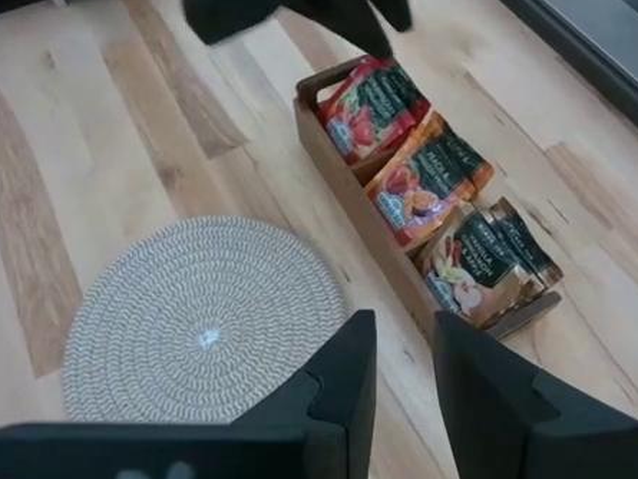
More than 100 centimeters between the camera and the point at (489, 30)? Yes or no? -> no
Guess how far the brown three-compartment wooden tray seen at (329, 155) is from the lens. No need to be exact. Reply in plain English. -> 36 centimeters, roughly.
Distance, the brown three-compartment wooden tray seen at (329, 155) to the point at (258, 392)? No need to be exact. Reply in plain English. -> Straight line: 18 centimeters.
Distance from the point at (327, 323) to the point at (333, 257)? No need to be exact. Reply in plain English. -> About 6 centimeters apart.
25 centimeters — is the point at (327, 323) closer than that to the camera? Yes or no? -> no
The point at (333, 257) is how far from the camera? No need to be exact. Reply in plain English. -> Roughly 37 centimeters from the viewpoint.
